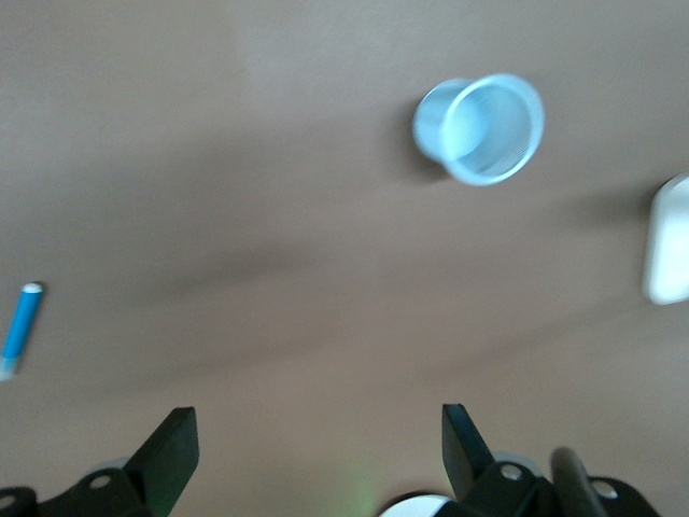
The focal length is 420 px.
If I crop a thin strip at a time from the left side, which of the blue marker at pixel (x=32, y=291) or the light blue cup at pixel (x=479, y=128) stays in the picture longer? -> the light blue cup
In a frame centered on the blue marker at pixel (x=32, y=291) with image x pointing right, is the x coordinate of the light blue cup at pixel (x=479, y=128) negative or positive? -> positive
